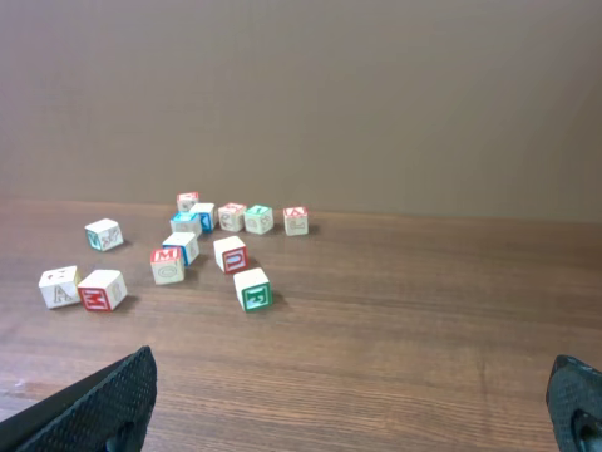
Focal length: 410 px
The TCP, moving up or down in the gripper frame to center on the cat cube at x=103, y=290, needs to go 16 centimetres down.
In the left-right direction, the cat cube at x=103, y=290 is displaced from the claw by 25 centimetres to the left.
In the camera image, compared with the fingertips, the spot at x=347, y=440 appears lower.
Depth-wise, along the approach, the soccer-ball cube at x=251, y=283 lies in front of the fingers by 28 centimetres.
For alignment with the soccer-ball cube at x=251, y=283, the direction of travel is left.
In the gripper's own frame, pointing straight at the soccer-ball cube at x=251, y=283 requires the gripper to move down.
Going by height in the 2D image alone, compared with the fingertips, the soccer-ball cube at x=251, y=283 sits higher.
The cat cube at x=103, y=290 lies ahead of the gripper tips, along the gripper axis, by 27 centimetres.
